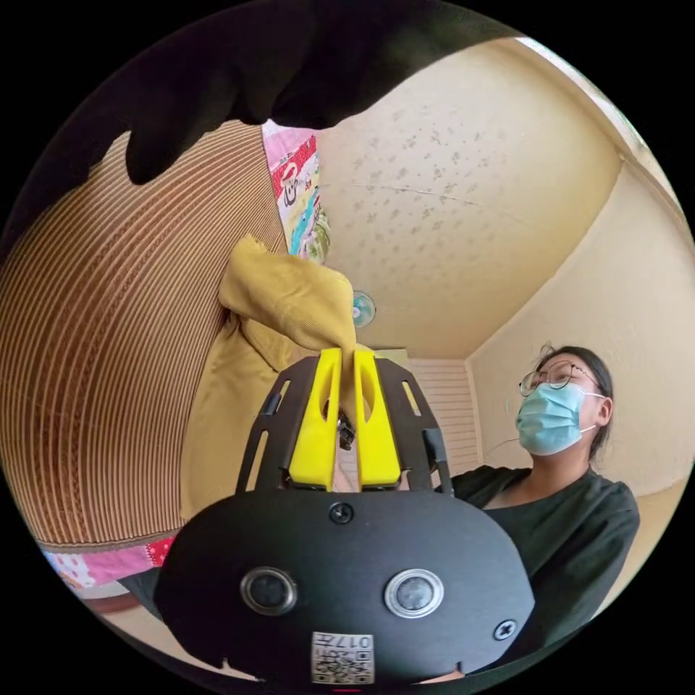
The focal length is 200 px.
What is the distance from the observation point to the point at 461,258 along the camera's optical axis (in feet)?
7.159

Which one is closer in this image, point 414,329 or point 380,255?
point 380,255

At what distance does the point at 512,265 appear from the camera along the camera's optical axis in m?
2.146

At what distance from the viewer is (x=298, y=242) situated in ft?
4.327

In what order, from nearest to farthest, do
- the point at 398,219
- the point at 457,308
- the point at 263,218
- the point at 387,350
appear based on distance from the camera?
the point at 263,218
the point at 398,219
the point at 457,308
the point at 387,350

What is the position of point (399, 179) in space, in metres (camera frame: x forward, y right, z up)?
(1.404, 0.431, 1.599)

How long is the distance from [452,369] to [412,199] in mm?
4251

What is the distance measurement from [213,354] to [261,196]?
2.260 feet

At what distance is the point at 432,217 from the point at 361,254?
3.031 feet

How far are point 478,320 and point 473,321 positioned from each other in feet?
0.411

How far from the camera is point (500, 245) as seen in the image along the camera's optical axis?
6.249 ft

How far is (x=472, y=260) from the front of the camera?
7.158 feet

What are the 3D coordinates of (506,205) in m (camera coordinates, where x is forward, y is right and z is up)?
(1.427, 1.652, 1.597)

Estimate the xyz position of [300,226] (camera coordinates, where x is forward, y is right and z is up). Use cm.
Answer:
(126.8, -36.7, 93.1)

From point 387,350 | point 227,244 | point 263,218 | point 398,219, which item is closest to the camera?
point 227,244

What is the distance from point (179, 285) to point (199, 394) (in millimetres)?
299

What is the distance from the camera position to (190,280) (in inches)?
16.17

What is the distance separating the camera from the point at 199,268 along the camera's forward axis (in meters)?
0.438

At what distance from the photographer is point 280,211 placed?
885 mm

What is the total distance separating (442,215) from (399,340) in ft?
8.880

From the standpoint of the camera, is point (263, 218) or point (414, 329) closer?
point (263, 218)

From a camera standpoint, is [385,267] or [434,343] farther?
[434,343]

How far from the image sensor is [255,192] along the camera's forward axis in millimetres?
605
